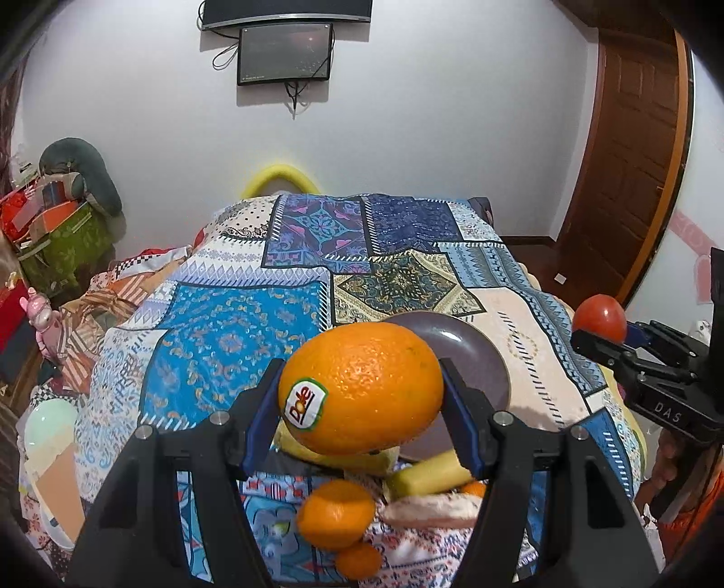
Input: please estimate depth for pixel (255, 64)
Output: Somewhere near 777 mm.
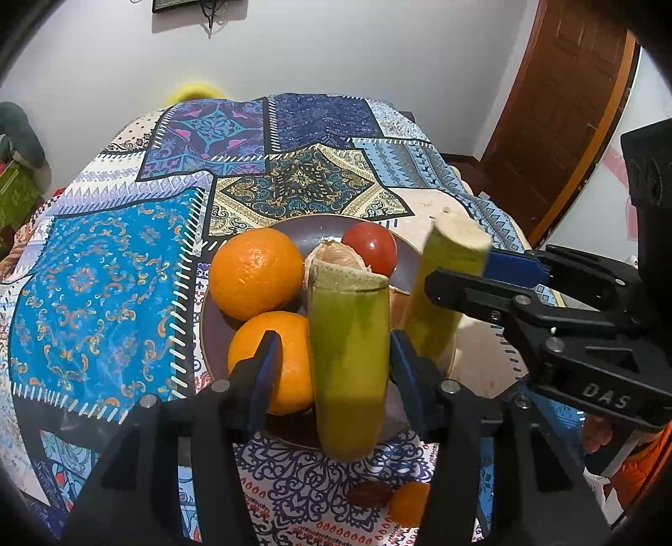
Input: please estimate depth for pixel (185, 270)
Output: Somewhere near 194 mm.
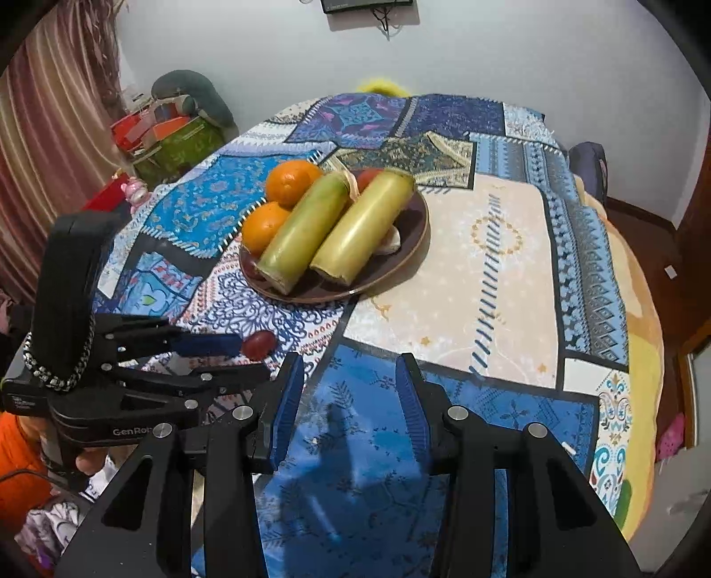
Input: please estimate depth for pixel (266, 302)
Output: Somewhere near 234 mm.
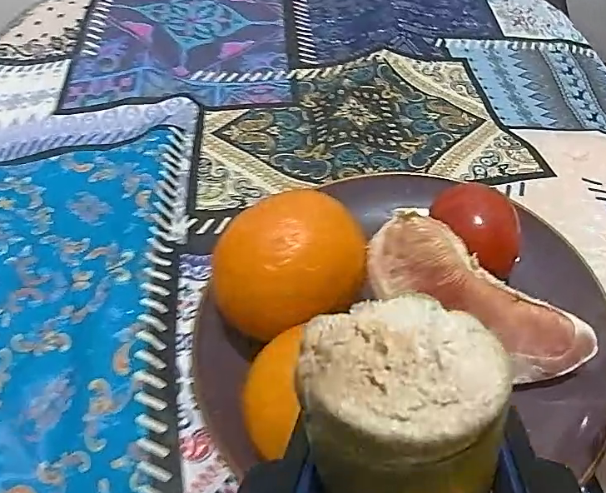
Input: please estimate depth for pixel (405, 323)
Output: Somewhere near 85 mm.
